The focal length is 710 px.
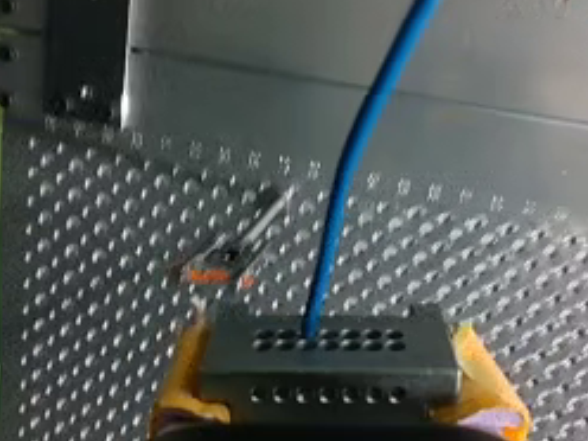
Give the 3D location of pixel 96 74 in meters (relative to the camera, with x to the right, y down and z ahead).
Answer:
(-0.128, -0.094, 0.471)

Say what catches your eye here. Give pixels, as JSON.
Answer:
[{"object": "connector", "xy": [330, 354]}]

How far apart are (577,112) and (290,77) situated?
177 millimetres

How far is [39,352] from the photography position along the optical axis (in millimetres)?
533

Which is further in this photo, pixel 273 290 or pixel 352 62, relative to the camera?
pixel 273 290

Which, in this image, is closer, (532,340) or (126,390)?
(532,340)

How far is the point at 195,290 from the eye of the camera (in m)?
0.50

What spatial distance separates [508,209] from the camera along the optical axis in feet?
1.48

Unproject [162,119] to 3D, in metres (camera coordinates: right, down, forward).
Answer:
(-0.086, -0.066, 0.474)

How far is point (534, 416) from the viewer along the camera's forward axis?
0.48m

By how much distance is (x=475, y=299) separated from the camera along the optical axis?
1.540 ft

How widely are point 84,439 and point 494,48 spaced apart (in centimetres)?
40.6

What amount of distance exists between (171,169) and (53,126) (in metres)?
0.09

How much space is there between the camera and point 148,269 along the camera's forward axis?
1.646 ft

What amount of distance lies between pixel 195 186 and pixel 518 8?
0.23 m

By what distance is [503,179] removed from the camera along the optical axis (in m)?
0.45

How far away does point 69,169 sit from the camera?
0.49m

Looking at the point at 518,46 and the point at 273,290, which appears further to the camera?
the point at 273,290
